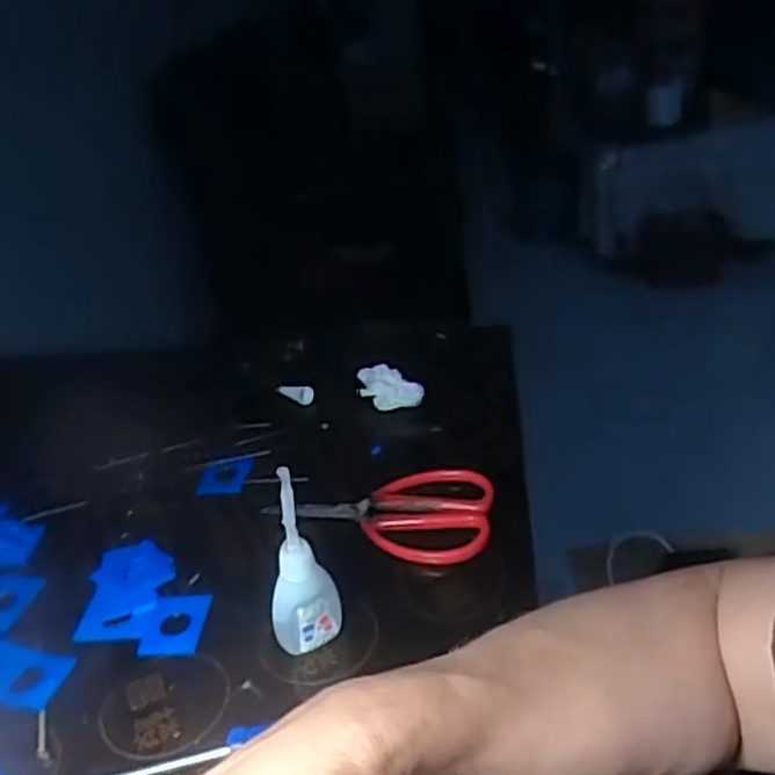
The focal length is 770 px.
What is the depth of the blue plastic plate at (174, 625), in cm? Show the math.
Endpoints: (138, 655), (211, 595)
Real size ≈ 5.2 cm
Size in the image = sqrt((211 - 138)^2 + (655 - 595)^2) = 94 px
Distance = focal length * real size / size in the image = 770 * 5.2 / 94 = 42.6 cm
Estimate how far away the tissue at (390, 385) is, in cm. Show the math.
Endpoints: (359, 369), (418, 406)
Real size ≈ 5.3 cm
Size in the image = sqrt((418 - 359)^2 + (406 - 369)^2) = 70 px
Distance = focal length * real size / size in the image = 770 * 5.3 / 70 = 58.3 cm
